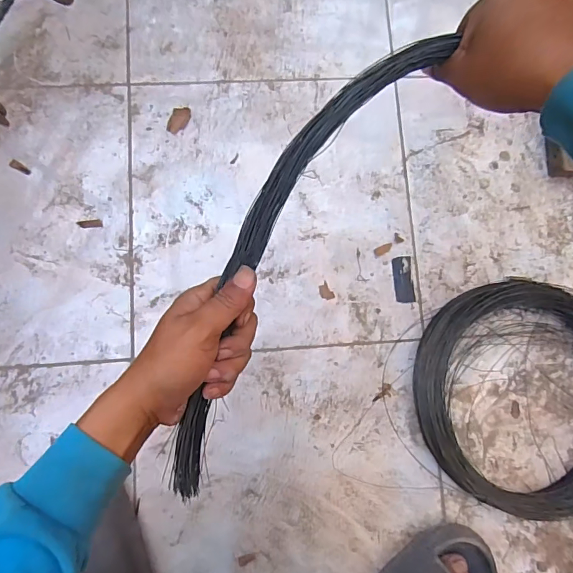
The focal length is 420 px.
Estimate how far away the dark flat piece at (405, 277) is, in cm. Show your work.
Opposite edges: (400, 256), (406, 303)
Physical size ≈ 6.7 cm
Size in the image = √((406 - 400)² + (303 - 256)²) = 47 px
Depth = focal length · physical size / size in the image = 420 · 6.7 / 47 = 59.9 cm
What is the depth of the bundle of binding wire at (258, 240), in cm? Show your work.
Opposite edges: (440, 35), (173, 493)
Physical size ≈ 39.8 cm
Size in the image = √((440 - 173)² + (493 - 35)²) = 530 px
Depth = focal length · physical size / size in the image = 420 · 39.8 / 530 = 31.5 cm
